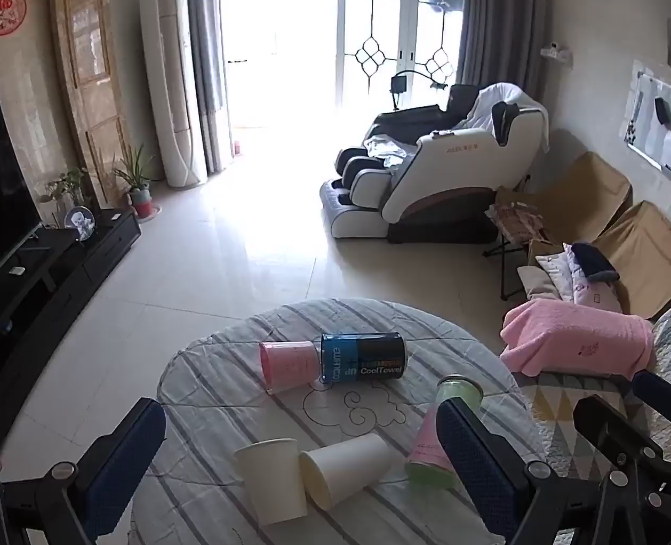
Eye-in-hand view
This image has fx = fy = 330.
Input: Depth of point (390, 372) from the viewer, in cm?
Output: Approximately 41.6 cm.
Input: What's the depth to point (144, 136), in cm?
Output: Roughly 218.5 cm.
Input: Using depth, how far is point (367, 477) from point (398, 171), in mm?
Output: That's roughly 1588 mm.
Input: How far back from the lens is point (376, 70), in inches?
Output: 91.9 in from the camera.
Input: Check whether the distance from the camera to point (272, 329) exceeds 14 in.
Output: yes
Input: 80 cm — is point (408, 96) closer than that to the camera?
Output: no
